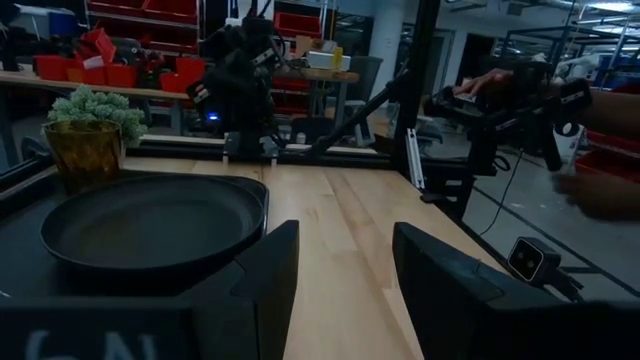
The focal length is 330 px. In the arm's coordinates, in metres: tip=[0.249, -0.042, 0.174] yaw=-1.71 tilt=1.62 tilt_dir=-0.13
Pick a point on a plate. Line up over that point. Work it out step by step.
Plate: pixel (151, 222)
Going straight down, the gripper lands: below the image
Error right in the image ≈ -0.225 m
Error up in the image ≈ 0.298 m
Image right, in the arm's axes = (cos(yaw), sin(yaw)) = (cos(-1.71), sin(-1.71)) = (-0.139, -0.990)
Image up, in the arm's axes = (-sin(yaw), cos(yaw)) = (0.990, -0.139)
Move = error right × image right + error up × image up = -0.225 × (-0.139, -0.990) + 0.298 × (0.990, -0.139) = (0.326, 0.181) m
Goal = tip + move = (0.249, -0.042) + (0.326, 0.181) = (0.575, 0.139) m
Distance to move = √(0.326² + 0.181²) = 0.373 m
Lined up already (within 0.02 m)? 0.373 ≥ 0.02, so no
